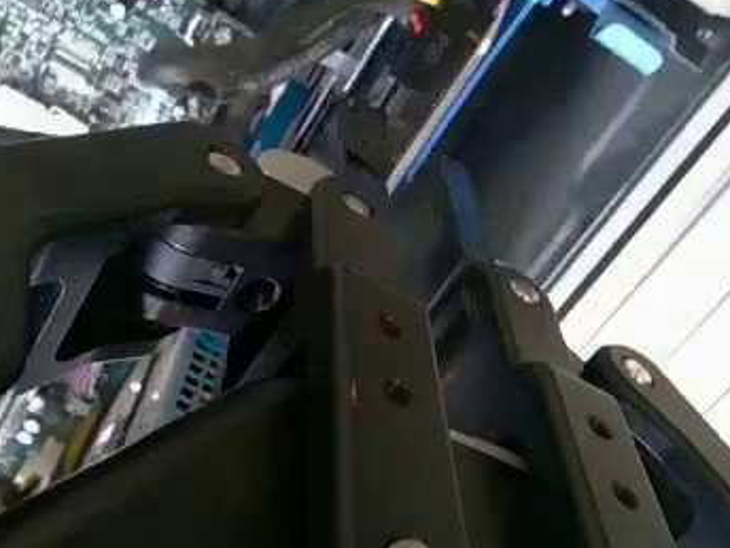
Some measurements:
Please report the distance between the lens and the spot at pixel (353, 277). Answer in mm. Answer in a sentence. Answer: From where the picture was taken, the spot at pixel (353, 277) is about 97mm away.
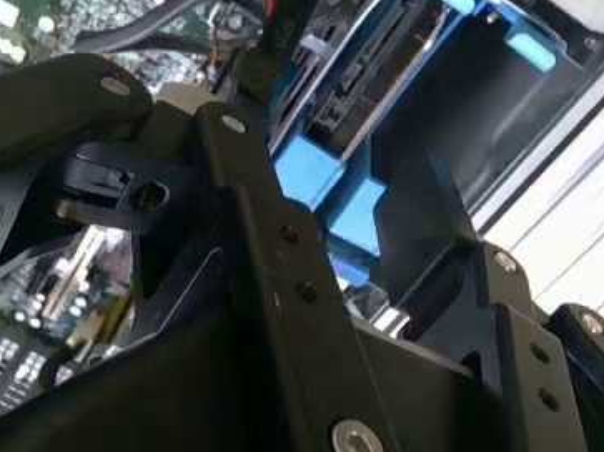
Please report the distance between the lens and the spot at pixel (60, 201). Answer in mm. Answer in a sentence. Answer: From where the picture was taken, the spot at pixel (60, 201) is about 99mm away.
